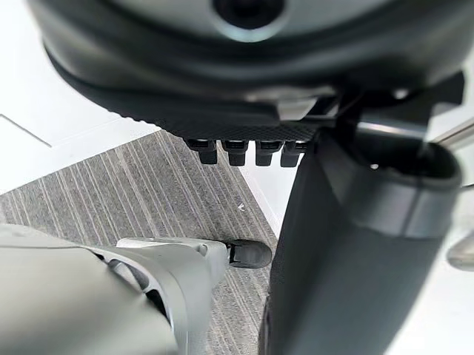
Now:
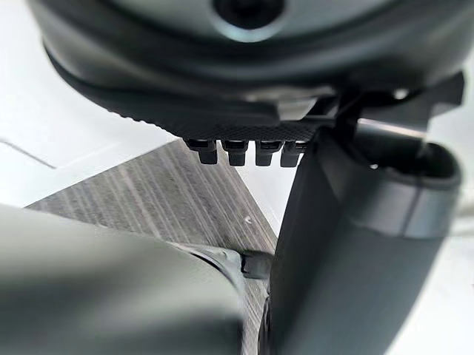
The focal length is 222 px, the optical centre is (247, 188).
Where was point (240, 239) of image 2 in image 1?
[232, 226]
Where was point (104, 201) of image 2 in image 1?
[99, 183]
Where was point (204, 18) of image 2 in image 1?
moved
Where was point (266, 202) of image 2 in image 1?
[259, 188]
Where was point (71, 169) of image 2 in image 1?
[67, 148]
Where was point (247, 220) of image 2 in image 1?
[241, 207]
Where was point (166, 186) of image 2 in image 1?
[161, 170]
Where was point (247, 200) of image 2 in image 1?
[242, 187]
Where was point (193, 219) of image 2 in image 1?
[186, 204]
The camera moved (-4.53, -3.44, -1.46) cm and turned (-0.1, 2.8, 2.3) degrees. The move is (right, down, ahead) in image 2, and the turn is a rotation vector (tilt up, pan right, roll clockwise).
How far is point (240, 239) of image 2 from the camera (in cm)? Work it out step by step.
Same point in image 1: (232, 226)
Lens distortion: small
Without the rotation = (232, 226) rotated by (0.1, -2.8, -2.3) degrees = (223, 227)
Disparity in x = 223 − 240 = -17 px
Pixels from centre = 223 − 247 = -24 px
Depth = (focal length × move right − pixels from centre × move ahead) ÷ disparity = (222 × (-4.53) − (-24) × (-1.46)) ÷ (-17) = (-1005.66 − 35.04) ÷ (-17) = -1040.7 ÷ (-17) = 61.2 cm
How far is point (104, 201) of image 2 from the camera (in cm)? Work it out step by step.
Same point in image 1: (99, 183)
Lens distortion: small
Without the rotation = (99, 183) rotated by (0.1, -2.8, -2.3) degrees = (83, 189)
Disparity in x = 83 − 104 = -21 px
Pixels from centre = 83 − 247 = -164 px
Depth = (focal length × move right − pixels from centre × move ahead) ÷ disparity = (222 × (-4.53) − (-164) × (-1.46)) ÷ (-21) = (-1005.66 − 239.44) ÷ (-21) = -1245.1 ÷ (-21) = 59.3 cm
